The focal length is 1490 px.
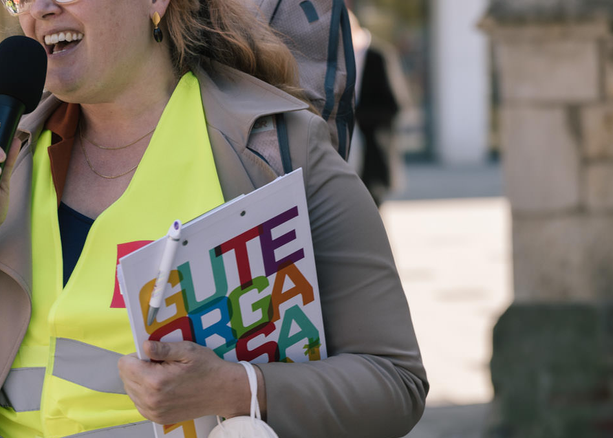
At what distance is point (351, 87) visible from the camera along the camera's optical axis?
268 cm

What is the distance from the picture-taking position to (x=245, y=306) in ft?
7.31

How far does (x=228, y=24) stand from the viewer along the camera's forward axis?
2601 mm

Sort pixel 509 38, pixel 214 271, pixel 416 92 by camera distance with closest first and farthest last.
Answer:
1. pixel 214 271
2. pixel 509 38
3. pixel 416 92

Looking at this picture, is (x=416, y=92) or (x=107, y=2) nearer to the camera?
(x=107, y=2)

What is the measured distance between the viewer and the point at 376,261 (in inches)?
93.5

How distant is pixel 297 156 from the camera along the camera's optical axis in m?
2.37

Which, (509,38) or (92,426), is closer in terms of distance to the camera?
(92,426)

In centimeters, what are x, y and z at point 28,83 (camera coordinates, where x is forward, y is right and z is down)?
(243, -46, -22)

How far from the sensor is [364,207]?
7.87ft

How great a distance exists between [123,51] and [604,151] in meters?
4.99

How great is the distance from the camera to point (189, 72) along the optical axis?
2.54 m

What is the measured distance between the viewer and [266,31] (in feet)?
8.58

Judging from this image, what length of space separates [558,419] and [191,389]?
17.1 feet

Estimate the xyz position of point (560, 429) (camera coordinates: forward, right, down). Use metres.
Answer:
(7.09, 1.21, 1.00)

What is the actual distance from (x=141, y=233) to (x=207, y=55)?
409 millimetres

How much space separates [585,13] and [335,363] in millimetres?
4994

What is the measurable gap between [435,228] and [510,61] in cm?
1123

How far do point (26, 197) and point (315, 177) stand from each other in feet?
1.58

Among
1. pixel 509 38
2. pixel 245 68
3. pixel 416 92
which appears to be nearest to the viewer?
pixel 245 68

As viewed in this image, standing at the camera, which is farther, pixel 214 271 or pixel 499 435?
pixel 499 435

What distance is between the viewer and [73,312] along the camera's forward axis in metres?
2.29

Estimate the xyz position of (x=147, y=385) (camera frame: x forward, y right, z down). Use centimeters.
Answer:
(209, -22, 23)
